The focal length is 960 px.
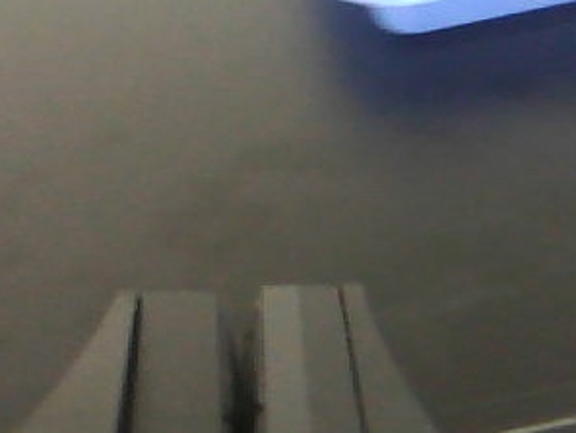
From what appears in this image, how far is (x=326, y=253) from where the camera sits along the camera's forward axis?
302 mm

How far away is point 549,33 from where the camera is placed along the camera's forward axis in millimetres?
361

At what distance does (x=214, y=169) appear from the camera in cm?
33.8

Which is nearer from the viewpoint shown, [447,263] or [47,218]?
[447,263]

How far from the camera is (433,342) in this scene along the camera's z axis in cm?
27.3

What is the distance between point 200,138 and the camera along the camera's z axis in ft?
1.155

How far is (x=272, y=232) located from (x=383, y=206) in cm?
3.7

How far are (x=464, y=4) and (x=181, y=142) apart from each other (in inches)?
4.59

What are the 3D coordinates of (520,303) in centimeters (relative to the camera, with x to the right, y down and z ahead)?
(6.5, 2.4, 27.8)

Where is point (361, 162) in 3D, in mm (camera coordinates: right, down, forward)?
(25, -19, 329)

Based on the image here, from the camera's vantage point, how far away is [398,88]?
0.354 m

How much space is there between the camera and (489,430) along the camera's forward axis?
25.2 cm

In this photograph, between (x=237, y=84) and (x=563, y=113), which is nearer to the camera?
(x=563, y=113)

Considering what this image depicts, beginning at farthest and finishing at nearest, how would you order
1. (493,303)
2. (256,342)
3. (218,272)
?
(218,272)
(493,303)
(256,342)

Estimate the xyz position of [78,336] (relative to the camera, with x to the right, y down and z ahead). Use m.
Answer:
(-0.064, 0.036, 0.295)

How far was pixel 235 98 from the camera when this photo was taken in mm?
367

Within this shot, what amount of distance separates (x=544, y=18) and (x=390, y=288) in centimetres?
14.2

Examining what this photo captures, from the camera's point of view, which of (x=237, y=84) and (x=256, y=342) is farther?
(x=237, y=84)

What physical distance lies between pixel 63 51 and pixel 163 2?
0.168 feet

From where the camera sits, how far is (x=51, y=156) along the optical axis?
35.9cm

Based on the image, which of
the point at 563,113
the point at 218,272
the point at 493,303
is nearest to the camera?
the point at 493,303

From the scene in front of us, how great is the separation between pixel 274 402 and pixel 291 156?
247 millimetres

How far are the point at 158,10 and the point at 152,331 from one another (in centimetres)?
33.6
